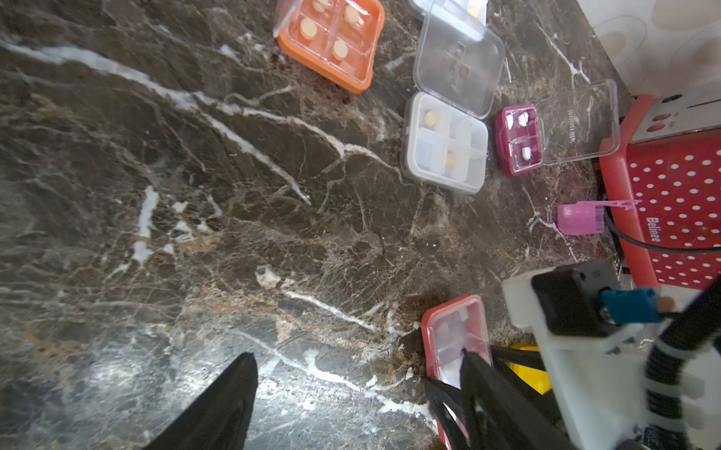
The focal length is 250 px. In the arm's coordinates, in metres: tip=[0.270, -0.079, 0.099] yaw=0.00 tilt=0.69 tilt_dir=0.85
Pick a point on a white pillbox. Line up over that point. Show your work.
White pillbox: at (445, 144)
Going straight down, the gripper lands at: (294, 306)
Error right in the image ≈ 0.123 m
Error up in the image ≈ 0.118 m
Image right, in the arm's axes = (cos(yaw), sin(yaw)) = (cos(0.00), sin(0.00)) = (1.000, 0.000)
Image up, in the arm's axes = (-sin(yaw), cos(yaw)) = (0.000, 1.000)
Move = error right × image right + error up × image up = 0.123 × (1.000, 0.000) + 0.118 × (0.000, 1.000) = (0.123, 0.118) m
New position = tip + move = (0.270, -0.079) + (0.123, 0.118) = (0.393, 0.039) m
Length of the move = √(0.123² + 0.118²) = 0.170 m
Lined up before moving (within 0.02 m)? 0.170 ≥ 0.02, so no
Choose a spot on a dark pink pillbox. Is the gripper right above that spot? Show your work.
Dark pink pillbox: at (518, 140)
Going straight down, the gripper lands at: (294, 306)
Error right in the image ≈ 0.250 m
Error up in the image ≈ 0.144 m
Image right, in the arm's axes = (cos(yaw), sin(yaw)) = (cos(0.00), sin(0.00)) = (1.000, 0.000)
Image up, in the arm's axes = (-sin(yaw), cos(yaw)) = (0.000, 1.000)
Move = error right × image right + error up × image up = 0.250 × (1.000, 0.000) + 0.144 × (0.000, 1.000) = (0.250, 0.144) m
New position = tip + move = (0.270, -0.079) + (0.250, 0.144) = (0.520, 0.065) m
Length of the move = √(0.250² + 0.144²) = 0.289 m
Lined up (within 0.02 m)? 0.289 ≥ 0.02, so no
